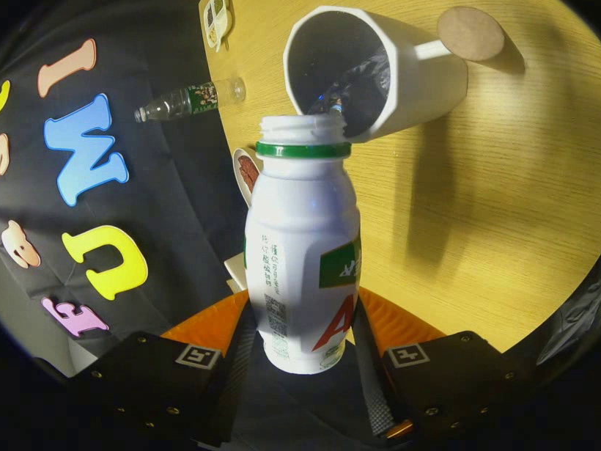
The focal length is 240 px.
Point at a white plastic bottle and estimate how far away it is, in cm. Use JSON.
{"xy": [303, 246], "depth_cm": 8.5}
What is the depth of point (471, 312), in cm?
18.9
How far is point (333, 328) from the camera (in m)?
0.102
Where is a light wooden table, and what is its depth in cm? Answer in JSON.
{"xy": [492, 216], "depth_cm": 14.8}
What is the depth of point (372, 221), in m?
0.272
